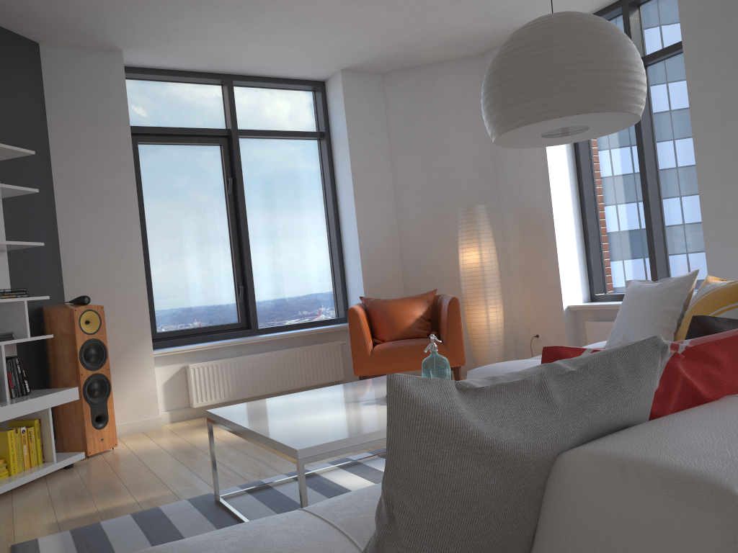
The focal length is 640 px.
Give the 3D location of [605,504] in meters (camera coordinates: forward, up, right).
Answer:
(0.79, -0.28, 0.29)

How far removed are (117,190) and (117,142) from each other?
1.23ft

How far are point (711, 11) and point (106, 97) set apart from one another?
14.2ft

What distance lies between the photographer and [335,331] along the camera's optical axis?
6.00 metres

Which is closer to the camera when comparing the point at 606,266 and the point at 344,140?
the point at 606,266

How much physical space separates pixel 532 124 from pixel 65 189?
12.5 feet

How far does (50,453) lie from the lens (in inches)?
154

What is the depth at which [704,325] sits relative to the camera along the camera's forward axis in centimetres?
126

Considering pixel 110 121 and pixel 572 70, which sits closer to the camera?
pixel 572 70

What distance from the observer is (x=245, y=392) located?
542 centimetres

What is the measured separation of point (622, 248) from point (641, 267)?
9.3 inches

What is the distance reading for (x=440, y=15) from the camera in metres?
5.01

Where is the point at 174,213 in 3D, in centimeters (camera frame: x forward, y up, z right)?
(564, 56, -171)

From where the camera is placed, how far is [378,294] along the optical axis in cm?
608

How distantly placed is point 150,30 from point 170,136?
42.7 inches

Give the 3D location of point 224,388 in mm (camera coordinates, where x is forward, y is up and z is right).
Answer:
(5333, -935, -1206)

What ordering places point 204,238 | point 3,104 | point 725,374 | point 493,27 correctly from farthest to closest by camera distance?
point 204,238 → point 493,27 → point 3,104 → point 725,374

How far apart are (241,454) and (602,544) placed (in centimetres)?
339

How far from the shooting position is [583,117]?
2.22 meters

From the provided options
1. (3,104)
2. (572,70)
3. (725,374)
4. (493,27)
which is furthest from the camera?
(493,27)

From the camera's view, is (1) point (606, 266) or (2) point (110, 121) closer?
(2) point (110, 121)

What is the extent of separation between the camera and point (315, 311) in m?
6.25

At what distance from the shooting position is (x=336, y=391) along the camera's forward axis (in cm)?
320
